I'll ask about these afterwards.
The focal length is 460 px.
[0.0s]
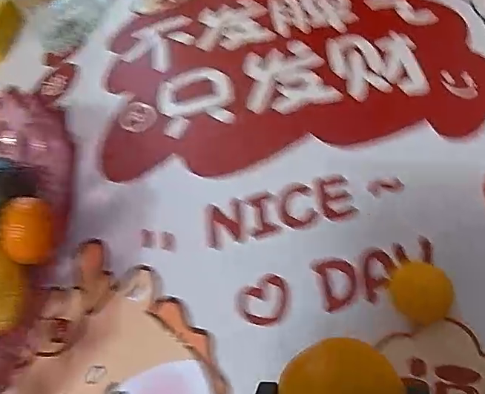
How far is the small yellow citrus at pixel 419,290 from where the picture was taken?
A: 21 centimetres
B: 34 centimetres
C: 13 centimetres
A

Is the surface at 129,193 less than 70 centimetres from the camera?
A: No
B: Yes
B

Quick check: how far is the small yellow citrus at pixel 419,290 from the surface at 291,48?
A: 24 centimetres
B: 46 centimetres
A

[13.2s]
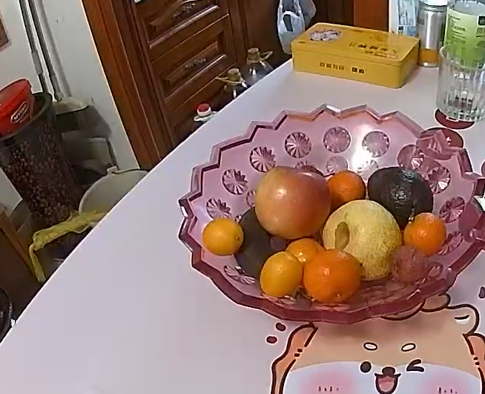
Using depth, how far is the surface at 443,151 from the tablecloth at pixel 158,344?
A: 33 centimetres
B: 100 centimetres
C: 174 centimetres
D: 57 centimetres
A

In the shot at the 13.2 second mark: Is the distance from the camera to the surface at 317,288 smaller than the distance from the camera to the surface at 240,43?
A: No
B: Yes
B

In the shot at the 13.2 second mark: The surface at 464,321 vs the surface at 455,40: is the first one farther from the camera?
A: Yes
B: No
B

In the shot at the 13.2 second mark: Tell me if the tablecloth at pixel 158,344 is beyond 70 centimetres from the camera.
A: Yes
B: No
B

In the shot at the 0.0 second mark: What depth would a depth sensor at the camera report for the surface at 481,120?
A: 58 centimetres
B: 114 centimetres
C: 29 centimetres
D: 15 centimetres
C

